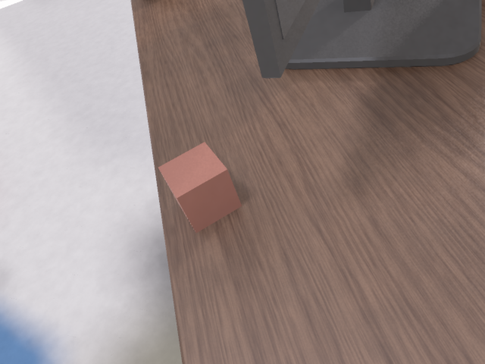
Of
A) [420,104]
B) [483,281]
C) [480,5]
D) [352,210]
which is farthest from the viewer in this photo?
[480,5]

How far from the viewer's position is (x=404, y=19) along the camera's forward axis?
0.355 metres

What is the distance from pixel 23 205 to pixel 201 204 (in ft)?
5.959

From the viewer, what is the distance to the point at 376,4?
1.269ft

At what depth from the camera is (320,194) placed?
0.841 ft

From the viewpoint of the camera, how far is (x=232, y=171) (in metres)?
0.292

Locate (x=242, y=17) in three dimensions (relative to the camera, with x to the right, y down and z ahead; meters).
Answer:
(0.000, -0.188, 0.466)

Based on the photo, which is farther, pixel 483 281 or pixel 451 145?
pixel 451 145

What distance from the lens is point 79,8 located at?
3537mm

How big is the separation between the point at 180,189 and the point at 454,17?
0.272m

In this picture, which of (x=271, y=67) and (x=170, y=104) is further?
(x=170, y=104)

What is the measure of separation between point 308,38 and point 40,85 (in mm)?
2691

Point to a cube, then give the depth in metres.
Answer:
(201, 186), 0.241 metres

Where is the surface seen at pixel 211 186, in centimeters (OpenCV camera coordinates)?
(-1.8, 0.3, 24.5)

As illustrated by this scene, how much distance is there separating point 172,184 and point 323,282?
0.104 metres

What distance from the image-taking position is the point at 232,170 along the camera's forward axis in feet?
0.961

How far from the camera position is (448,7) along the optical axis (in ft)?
1.147

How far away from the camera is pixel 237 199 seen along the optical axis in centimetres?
26.1
